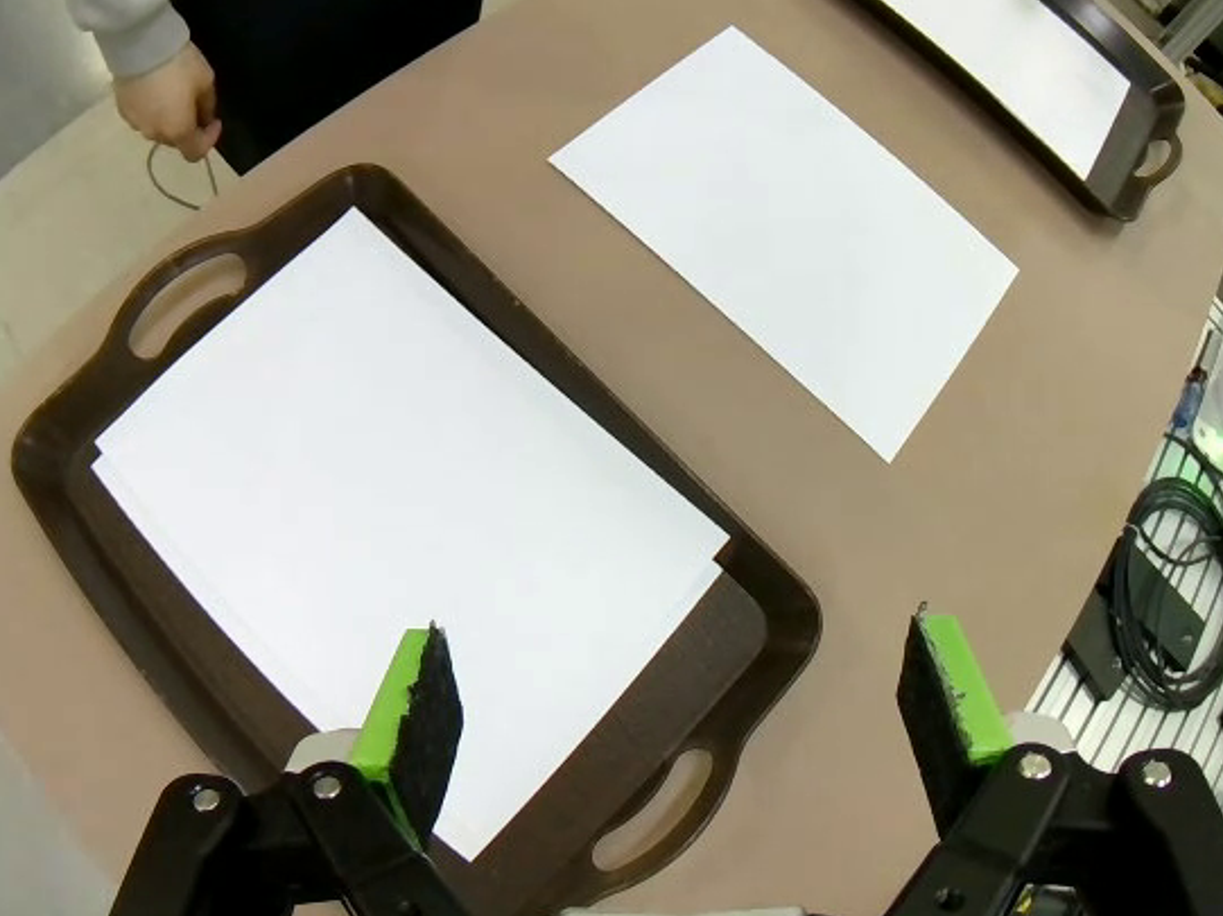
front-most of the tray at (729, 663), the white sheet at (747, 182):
tray
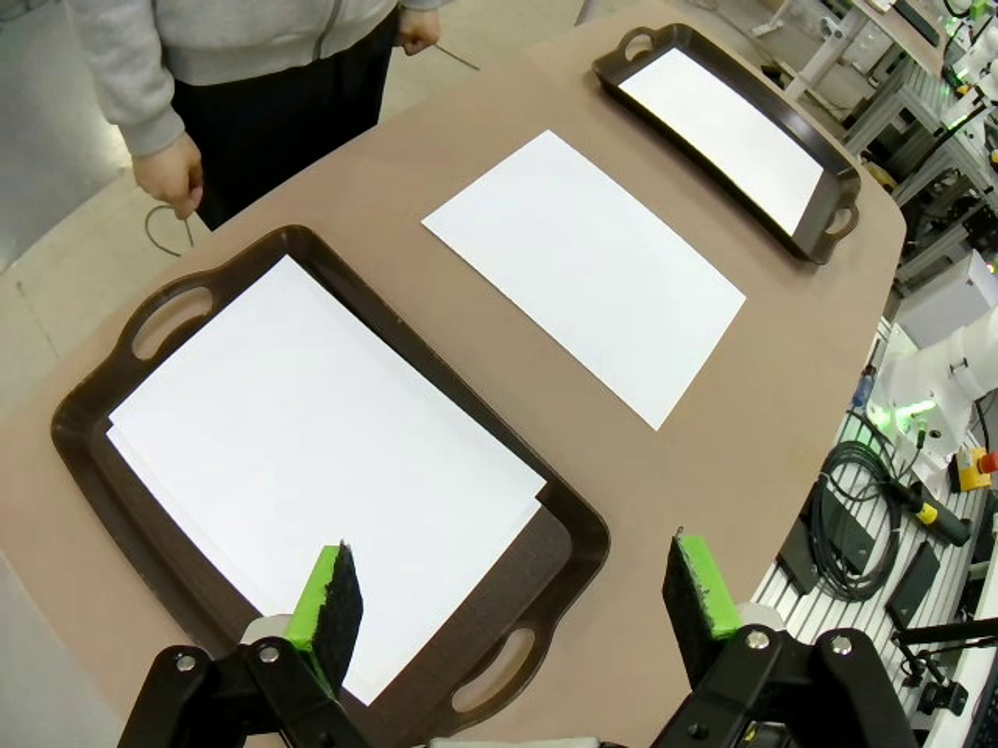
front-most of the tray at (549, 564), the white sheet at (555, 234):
tray
